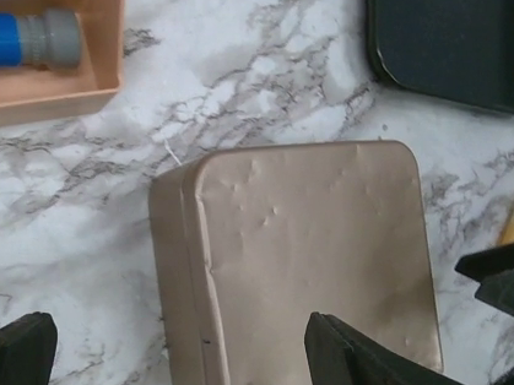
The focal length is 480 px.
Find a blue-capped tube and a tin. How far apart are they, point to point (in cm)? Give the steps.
Blue-capped tube: at (15, 38), depth: about 25.6 cm
Tin: at (308, 283), depth: about 29.2 cm
Offset across the image: about 21.2 cm
Depth offset = 29.2 - 25.6 = 3.6 cm
Total distance = sqrt(offset across the image^2 + depth offset^2) = sqrt(21.2^2 + 3.6^2) = 21.5 cm
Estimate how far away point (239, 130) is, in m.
0.348
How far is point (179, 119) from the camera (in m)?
0.328
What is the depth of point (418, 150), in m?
0.427
